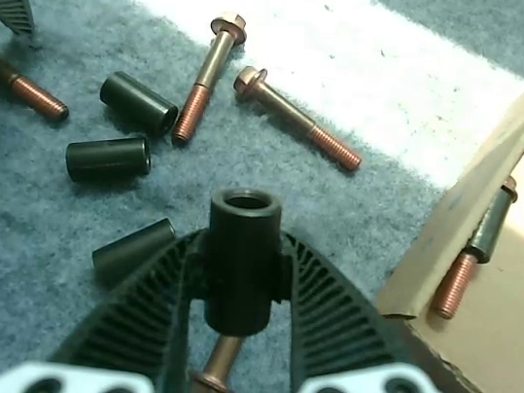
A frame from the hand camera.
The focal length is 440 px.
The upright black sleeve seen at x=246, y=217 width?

2.0 cm.

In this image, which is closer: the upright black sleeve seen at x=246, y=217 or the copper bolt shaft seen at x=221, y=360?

The upright black sleeve.

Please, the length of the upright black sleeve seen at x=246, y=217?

4.0 cm.

